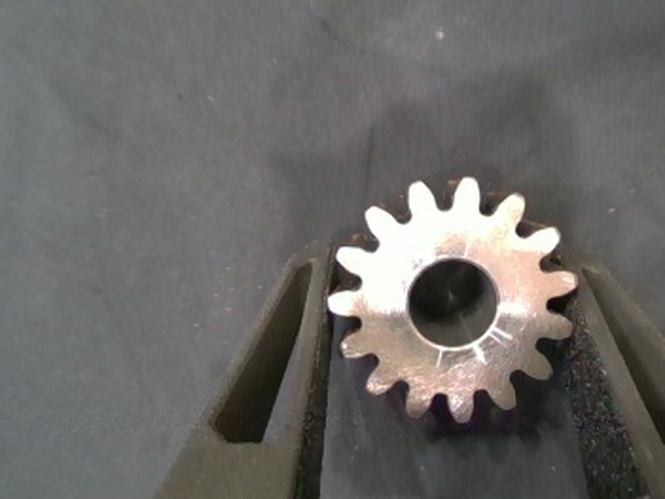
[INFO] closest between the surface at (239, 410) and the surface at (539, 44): surface at (239, 410)
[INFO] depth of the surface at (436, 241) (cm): 11
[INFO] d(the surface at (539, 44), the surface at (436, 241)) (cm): 5
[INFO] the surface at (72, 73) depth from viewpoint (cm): 14
